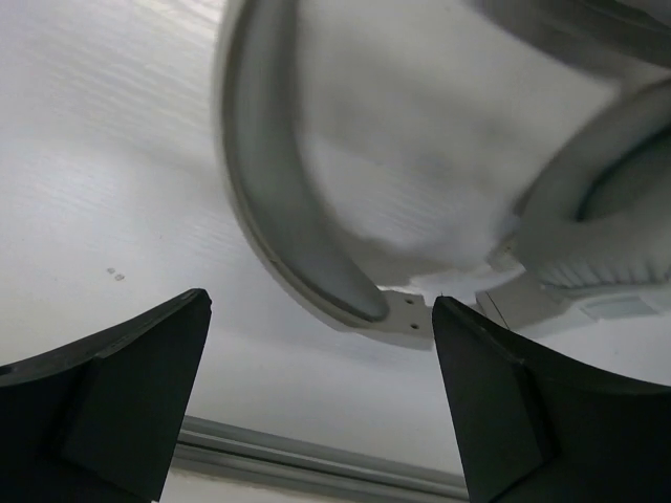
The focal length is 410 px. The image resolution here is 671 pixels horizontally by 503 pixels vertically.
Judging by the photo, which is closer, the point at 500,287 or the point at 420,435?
the point at 500,287

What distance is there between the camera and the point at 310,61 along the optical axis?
0.18 metres

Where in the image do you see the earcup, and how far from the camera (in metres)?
[619,232], 0.148 metres

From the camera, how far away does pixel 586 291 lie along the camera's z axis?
0.16 metres

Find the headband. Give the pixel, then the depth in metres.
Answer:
[278, 210], 0.203 metres

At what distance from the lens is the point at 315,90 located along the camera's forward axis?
0.18 metres

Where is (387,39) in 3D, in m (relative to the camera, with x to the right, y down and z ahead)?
(0.023, -0.094, 0.179)

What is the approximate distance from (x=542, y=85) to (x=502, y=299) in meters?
0.10

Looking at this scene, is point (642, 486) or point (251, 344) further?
point (251, 344)

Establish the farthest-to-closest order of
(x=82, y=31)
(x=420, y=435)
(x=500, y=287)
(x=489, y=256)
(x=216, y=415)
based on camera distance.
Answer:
(x=420, y=435) → (x=216, y=415) → (x=489, y=256) → (x=500, y=287) → (x=82, y=31)

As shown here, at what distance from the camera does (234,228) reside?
207mm

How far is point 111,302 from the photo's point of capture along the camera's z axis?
0.22 m

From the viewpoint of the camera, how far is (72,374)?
0.08m

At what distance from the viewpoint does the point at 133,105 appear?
0.18m

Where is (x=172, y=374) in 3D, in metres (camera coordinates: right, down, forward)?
(-0.047, 0.035, 0.119)

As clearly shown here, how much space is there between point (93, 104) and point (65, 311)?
0.363 feet

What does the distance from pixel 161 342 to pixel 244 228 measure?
0.10m

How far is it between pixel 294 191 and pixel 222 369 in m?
0.12

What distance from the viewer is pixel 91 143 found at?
0.18m
